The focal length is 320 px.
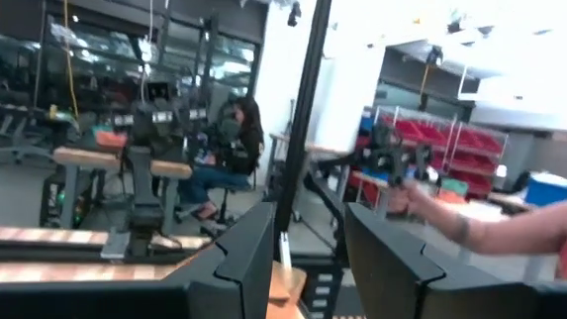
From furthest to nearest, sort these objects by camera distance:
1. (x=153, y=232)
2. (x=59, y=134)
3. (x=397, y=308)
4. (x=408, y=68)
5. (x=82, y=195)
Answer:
(x=408, y=68) > (x=59, y=134) > (x=82, y=195) > (x=153, y=232) > (x=397, y=308)

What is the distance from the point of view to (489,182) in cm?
545.1

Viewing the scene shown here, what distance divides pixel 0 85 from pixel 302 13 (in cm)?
404.9

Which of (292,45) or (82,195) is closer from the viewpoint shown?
(82,195)

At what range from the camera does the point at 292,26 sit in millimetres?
4928

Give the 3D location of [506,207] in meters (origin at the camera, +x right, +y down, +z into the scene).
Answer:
(2.044, 0.441, 2.933)

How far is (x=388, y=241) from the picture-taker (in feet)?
0.25

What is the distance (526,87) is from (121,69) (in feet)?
19.00

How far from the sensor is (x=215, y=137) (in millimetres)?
2568

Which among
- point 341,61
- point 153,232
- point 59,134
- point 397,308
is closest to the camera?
point 397,308

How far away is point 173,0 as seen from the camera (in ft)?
14.47

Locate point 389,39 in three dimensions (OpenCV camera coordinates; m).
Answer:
(1.146, -1.302, 3.474)

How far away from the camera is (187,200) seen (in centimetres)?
280.4

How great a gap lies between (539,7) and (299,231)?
286.7cm

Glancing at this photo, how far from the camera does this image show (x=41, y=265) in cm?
70.0

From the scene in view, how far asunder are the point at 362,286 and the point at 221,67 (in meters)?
4.97

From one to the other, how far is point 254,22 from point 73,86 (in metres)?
2.63

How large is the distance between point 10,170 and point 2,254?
3879 mm

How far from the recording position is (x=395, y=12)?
10.872ft

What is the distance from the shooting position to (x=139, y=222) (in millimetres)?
765

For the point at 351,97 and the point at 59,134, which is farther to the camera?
the point at 351,97

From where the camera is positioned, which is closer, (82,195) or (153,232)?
(153,232)

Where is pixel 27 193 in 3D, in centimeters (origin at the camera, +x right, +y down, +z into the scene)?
(-252.5, 33.6, 309.3)
